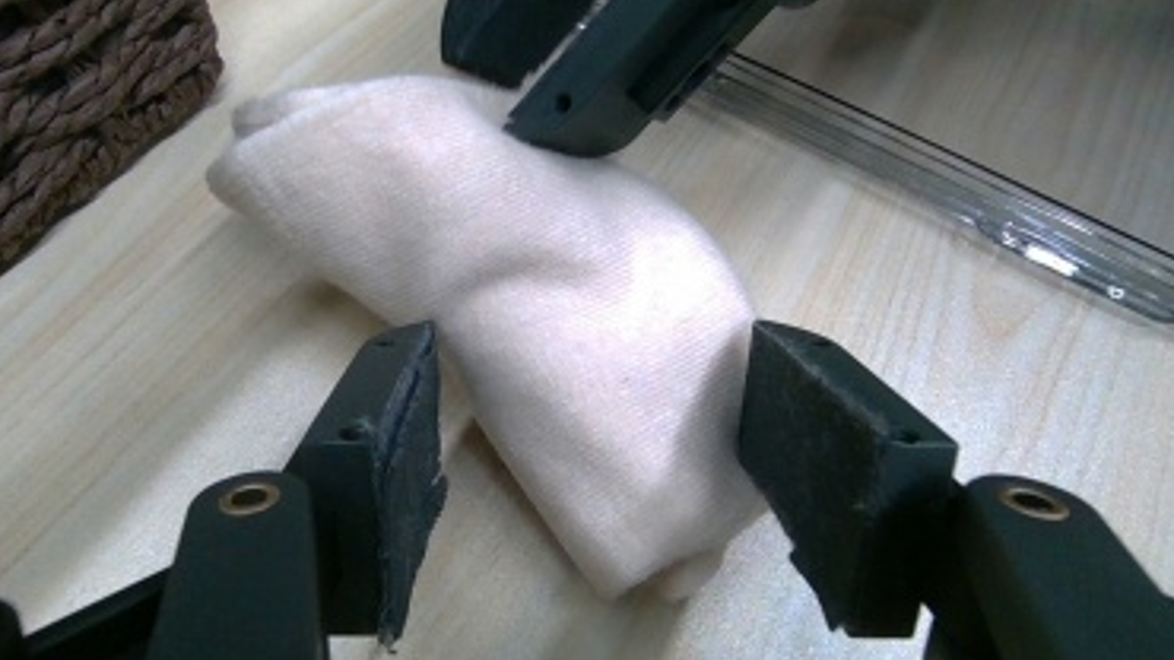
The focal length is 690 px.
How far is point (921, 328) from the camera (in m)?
0.137
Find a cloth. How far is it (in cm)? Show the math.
Pixel: (544, 299)
Opposite edges: (340, 87), (753, 517)
Size in the image = √((753 - 340)² + (517 - 87)²) = 596 px
Actual size ≈ 7.7 cm
Depth = focal length · actual size / size in the image = 690 · 7.7 / 596 = 8.9 cm
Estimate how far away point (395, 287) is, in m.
0.094
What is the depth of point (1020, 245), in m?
0.148
